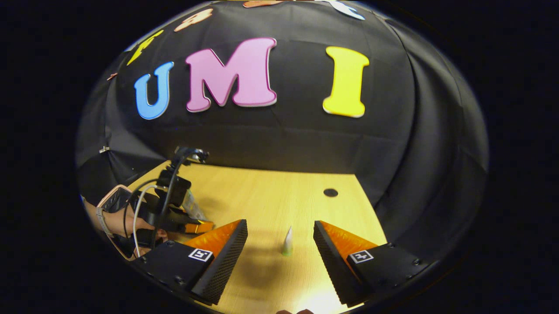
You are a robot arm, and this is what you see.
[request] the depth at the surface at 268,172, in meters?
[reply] 0.583 meters
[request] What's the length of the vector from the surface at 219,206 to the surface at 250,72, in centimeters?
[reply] 49.6 centimeters
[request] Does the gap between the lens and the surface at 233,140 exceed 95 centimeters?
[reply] No
